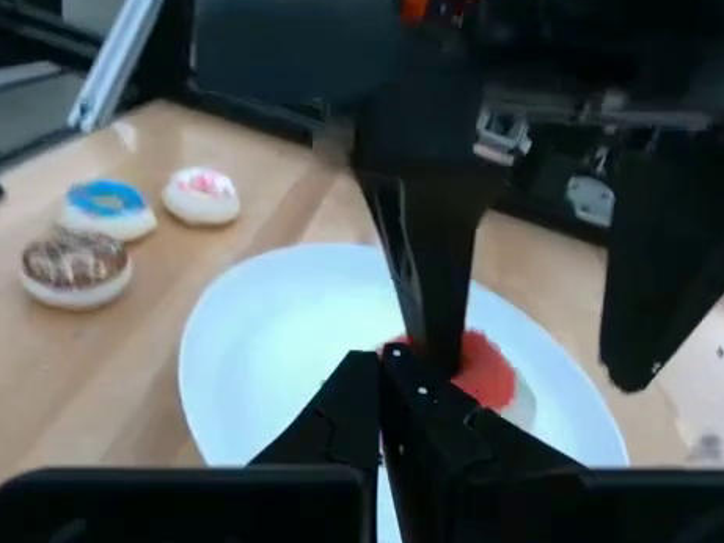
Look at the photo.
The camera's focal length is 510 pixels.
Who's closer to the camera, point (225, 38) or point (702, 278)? Point (225, 38)
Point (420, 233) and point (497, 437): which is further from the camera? Point (420, 233)
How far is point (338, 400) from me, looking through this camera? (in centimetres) 7.4 centimeters
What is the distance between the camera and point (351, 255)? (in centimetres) 29.5 centimeters
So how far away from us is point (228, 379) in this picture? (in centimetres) 19.9 centimeters
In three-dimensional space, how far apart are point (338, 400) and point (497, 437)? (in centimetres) 2.3 centimeters
